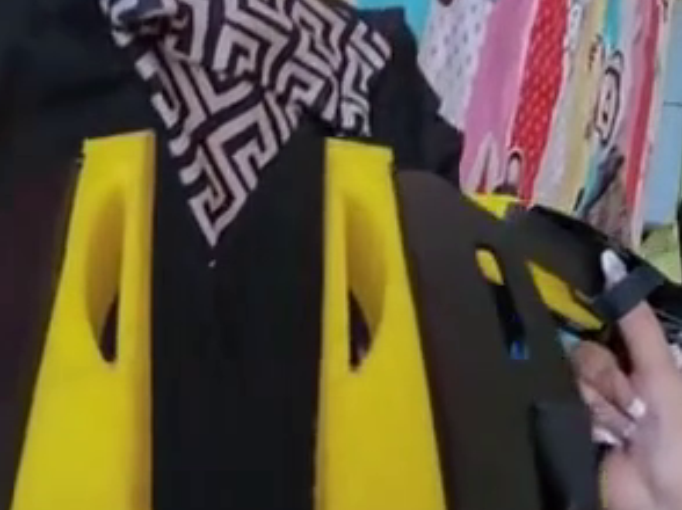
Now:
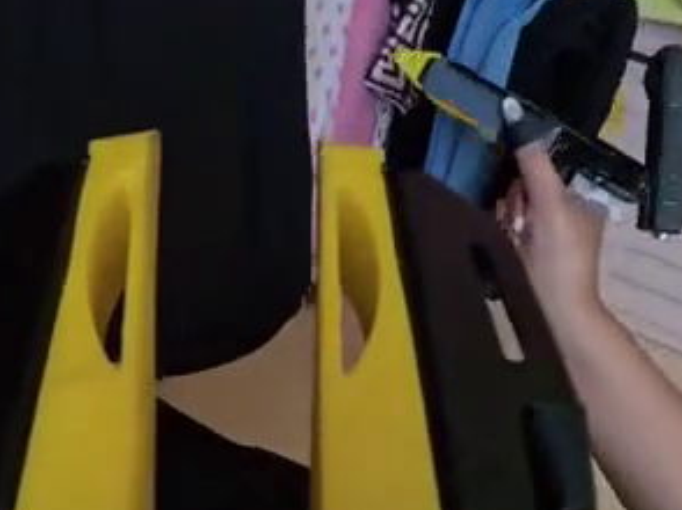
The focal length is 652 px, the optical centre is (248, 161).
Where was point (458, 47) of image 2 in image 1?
hidden
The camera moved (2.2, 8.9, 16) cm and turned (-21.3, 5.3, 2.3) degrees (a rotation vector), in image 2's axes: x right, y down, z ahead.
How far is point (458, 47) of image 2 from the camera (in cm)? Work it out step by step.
Match in image 1: hidden, so can't triangulate
Estimated depth ≈ 52.2 cm
